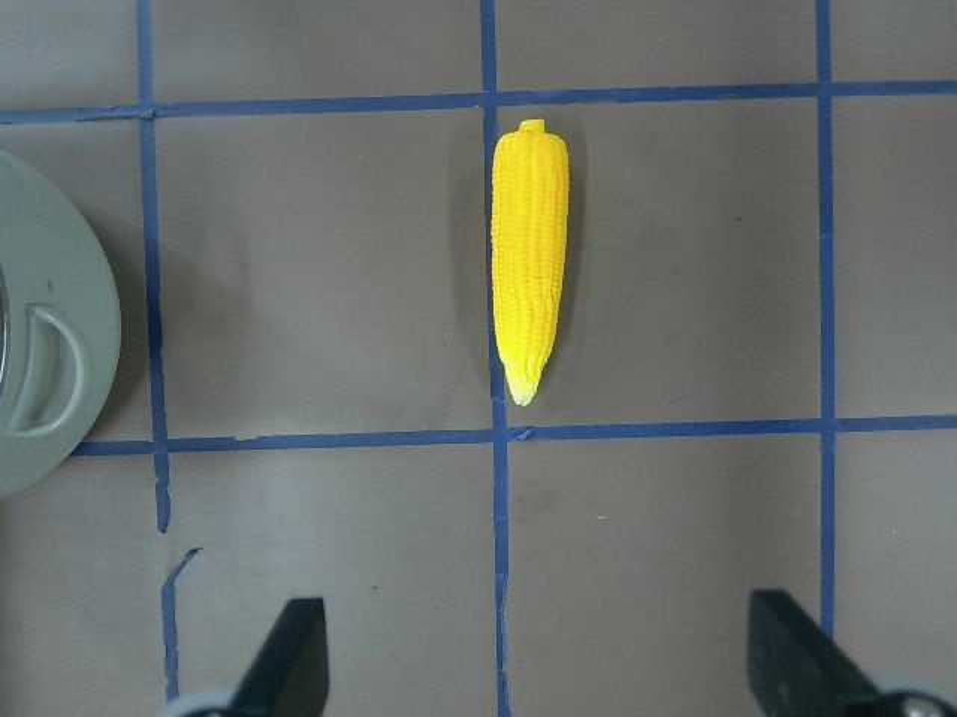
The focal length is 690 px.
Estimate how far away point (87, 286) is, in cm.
43.2
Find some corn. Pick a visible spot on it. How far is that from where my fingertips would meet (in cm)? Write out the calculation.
Where the fingertips would meet: at (533, 610), depth ≈ 16.0 cm
Corn: at (530, 165), depth ≈ 44.3 cm
Forward = object depth − fingertip depth = 44.3 − 16.0 = 28.3 cm
Right of the fingertips ≈ 1.9 cm
Down from the fingertips ≈ -18.3 cm
Total distance = √(forward² + right² + down²) = √(28.3² + 1.9² + (-18.3)²) = 33.8 cm
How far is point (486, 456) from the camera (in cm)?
50.0
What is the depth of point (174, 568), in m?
0.51
